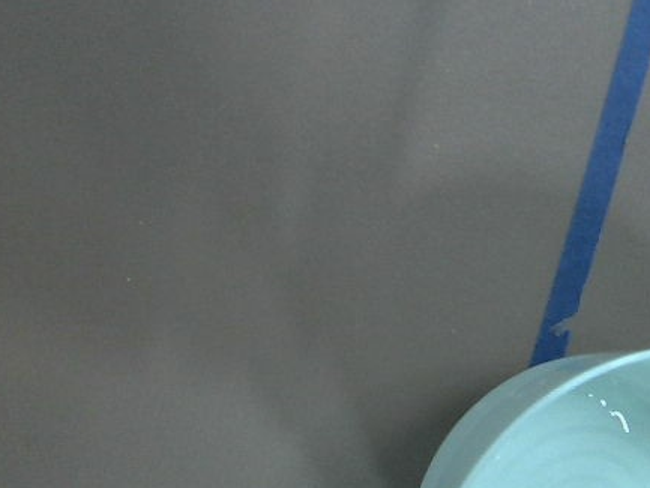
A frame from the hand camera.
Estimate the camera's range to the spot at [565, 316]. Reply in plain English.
Relative to the camera, the spot at [565, 316] sits at a depth of 201 millimeters.
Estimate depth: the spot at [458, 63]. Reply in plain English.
The camera depth at the spot at [458, 63] is 189 millimeters.
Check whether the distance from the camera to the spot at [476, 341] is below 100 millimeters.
no
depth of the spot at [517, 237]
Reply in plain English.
In camera coordinates, the spot at [517, 237] has a depth of 197 millimeters.
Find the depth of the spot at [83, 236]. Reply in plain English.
The camera depth at the spot at [83, 236] is 189 millimeters.
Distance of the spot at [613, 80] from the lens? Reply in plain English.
From the lens, the spot at [613, 80] is about 192 millimeters away.
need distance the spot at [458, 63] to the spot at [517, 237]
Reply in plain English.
The Euclidean distance from the spot at [458, 63] to the spot at [517, 237] measures 52 millimeters.
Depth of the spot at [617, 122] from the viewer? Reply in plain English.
Looking through the camera, the spot at [617, 122] is about 194 millimeters away.
